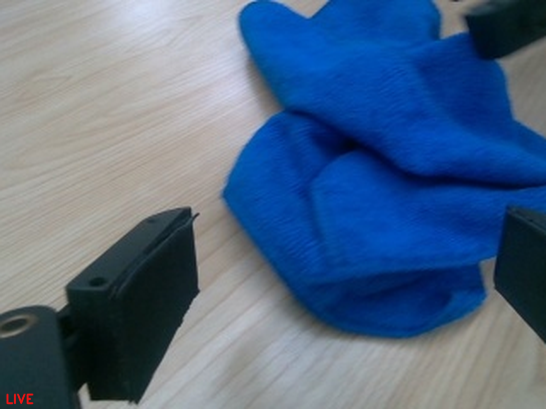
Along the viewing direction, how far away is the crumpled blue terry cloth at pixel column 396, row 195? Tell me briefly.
About 0.147 m from the camera.

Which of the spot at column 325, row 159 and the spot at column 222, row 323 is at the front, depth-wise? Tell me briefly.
The spot at column 222, row 323 is in front.

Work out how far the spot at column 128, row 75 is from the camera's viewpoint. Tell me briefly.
Somewhere near 0.236 m.

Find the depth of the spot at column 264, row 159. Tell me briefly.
0.158 m or so.

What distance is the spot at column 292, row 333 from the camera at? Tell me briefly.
It's roughly 0.136 m from the lens.

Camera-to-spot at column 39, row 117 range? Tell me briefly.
Somewhere near 0.219 m.

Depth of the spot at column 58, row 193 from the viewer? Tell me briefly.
Depth: 0.185 m.

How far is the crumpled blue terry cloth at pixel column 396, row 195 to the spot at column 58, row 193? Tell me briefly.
Looks like 0.156 m.

